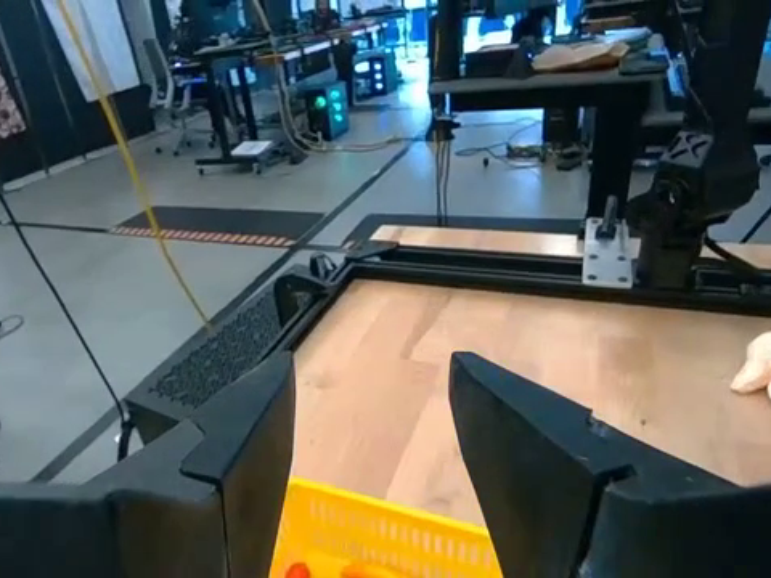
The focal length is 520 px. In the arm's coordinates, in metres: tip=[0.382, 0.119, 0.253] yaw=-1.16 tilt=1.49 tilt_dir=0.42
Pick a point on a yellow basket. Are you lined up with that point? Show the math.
Yellow basket: pixel (342, 529)
Where the gripper would land, going straight down: below the image
Gap right in the image ~ -0.029 m
Gap up in the image ~ 0.150 m
Image right, in the arm's axes = (cos(yaw), sin(yaw)) = (cos(-1.16), sin(-1.16)) = (0.399, -0.917)
Image up, in the arm's axes = (-sin(yaw), cos(yaw)) = (0.917, 0.399)
Move = gap right * image right + gap up * image up = -0.029 * (0.399, -0.917) + 0.150 * (0.917, 0.399) = (0.126, 0.086) m
Target = tip + move = (0.382, 0.119) + (0.126, 0.086) = (0.508, 0.205) m
Distance to move = sqrt(0.126**2 + 0.086**2) = 0.153 m
Lined up (within 0.02 m)? 0.153 >= 0.02, so no
